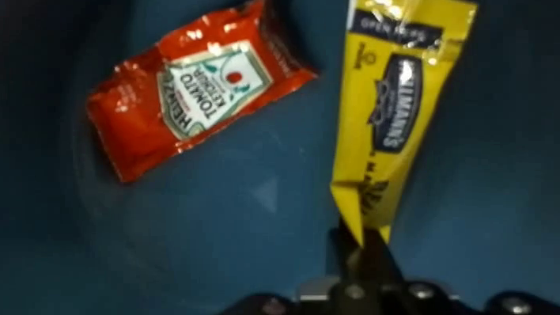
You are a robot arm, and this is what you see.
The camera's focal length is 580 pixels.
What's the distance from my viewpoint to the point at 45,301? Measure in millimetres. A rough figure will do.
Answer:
approximately 157 mm
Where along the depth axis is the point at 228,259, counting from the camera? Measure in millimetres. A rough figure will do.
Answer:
approximately 191 mm
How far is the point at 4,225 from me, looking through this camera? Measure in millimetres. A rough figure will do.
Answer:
approximately 151 mm
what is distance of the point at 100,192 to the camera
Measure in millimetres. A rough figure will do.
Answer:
approximately 175 mm
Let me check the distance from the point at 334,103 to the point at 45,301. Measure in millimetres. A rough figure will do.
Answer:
approximately 104 mm
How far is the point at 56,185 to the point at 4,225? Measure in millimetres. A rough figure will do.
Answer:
approximately 20 mm
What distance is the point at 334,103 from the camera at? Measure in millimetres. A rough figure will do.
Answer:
approximately 184 mm
